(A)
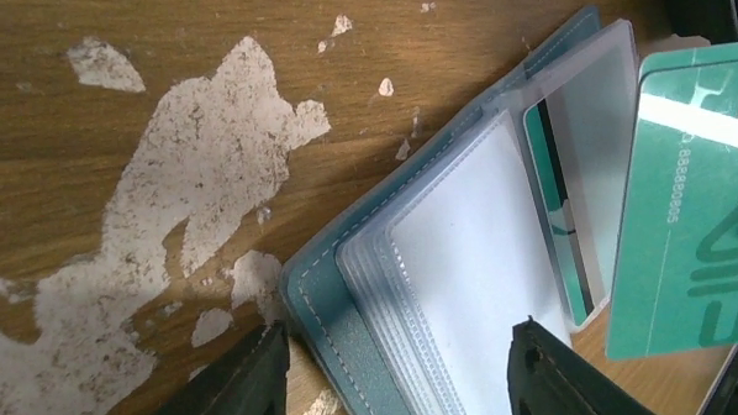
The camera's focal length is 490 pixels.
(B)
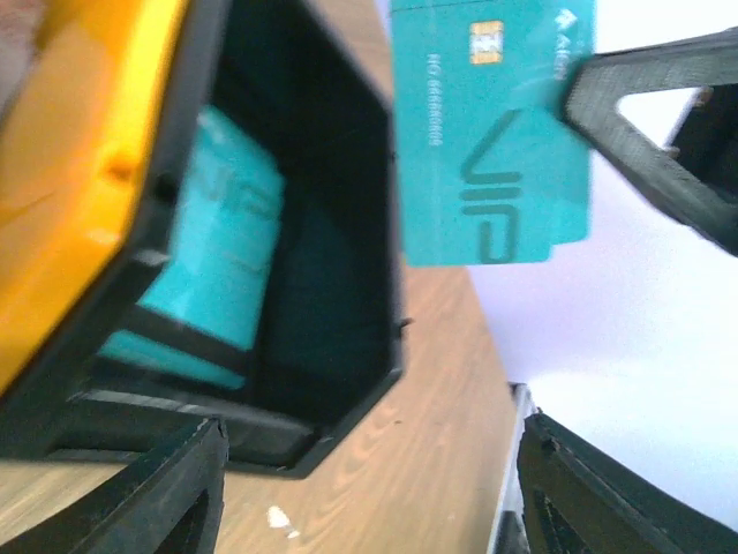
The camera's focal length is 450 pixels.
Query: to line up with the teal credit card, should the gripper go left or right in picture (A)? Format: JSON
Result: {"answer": "right"}
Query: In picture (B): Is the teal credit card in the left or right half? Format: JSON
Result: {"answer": "right"}
